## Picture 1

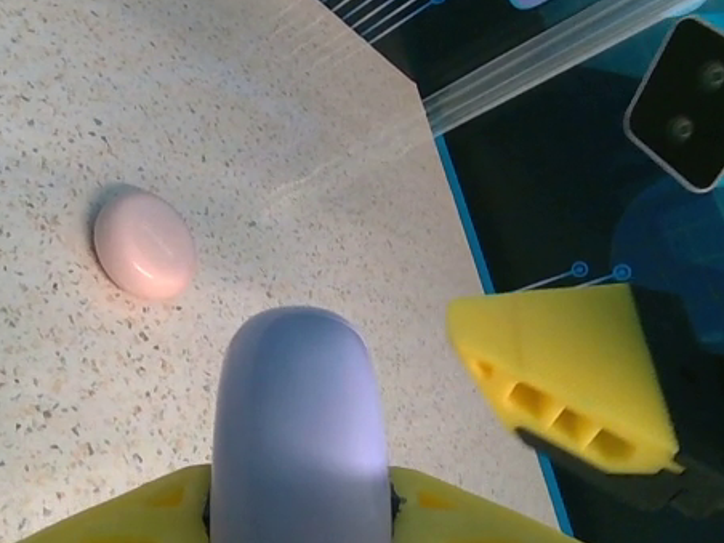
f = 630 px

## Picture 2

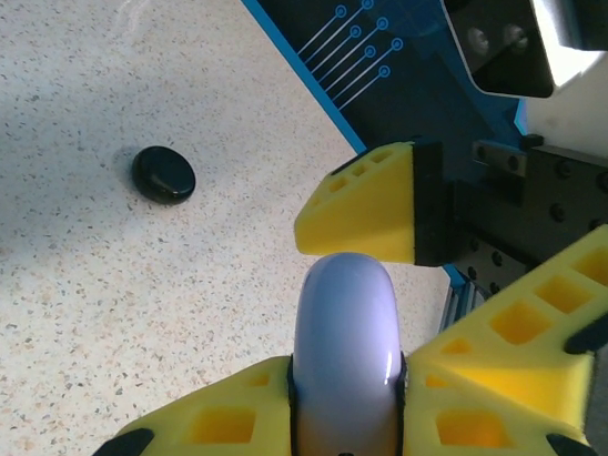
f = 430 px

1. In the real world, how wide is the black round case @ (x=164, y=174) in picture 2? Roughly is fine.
Around 5 cm, I'd say.
